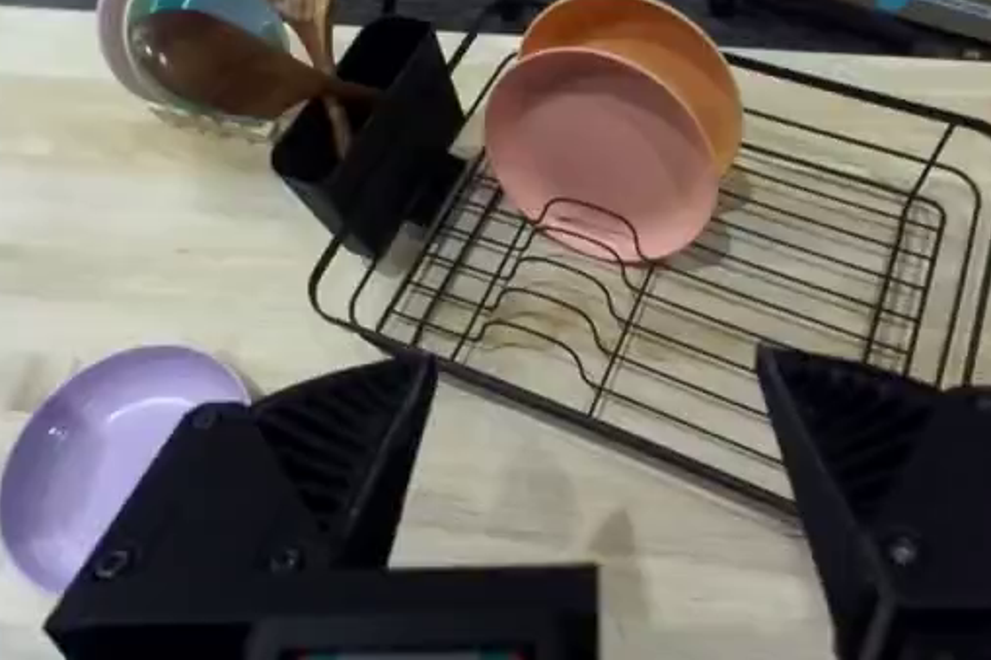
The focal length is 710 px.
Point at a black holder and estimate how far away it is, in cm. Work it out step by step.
Position in the image: (376, 189)
Endpoints: (324, 222), (445, 60)
Apparent size = sqrt((445 - 324)**2 + (222 - 60)**2) = 202 px
True size ~ 15.1 cm
Distance from the camera = focal length * true size / apparent size = 710 * 15.1 / 202 = 53.1 cm
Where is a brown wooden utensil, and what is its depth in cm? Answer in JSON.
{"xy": [203, 57], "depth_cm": 38.3}
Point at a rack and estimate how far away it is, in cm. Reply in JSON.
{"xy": [836, 267], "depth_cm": 55.3}
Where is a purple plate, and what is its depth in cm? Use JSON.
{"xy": [100, 427], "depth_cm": 52.5}
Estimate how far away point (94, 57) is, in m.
0.70
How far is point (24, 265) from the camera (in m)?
0.59
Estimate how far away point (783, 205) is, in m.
0.58
